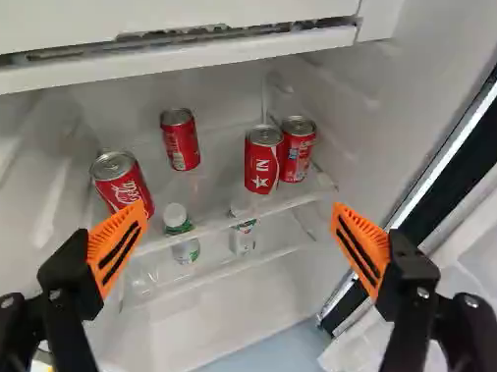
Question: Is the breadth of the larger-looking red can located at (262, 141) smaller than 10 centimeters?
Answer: yes

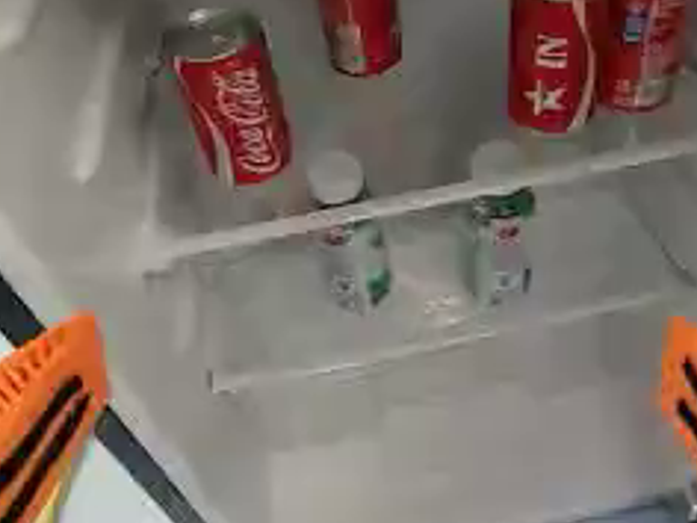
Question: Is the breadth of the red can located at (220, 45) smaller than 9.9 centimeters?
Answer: yes

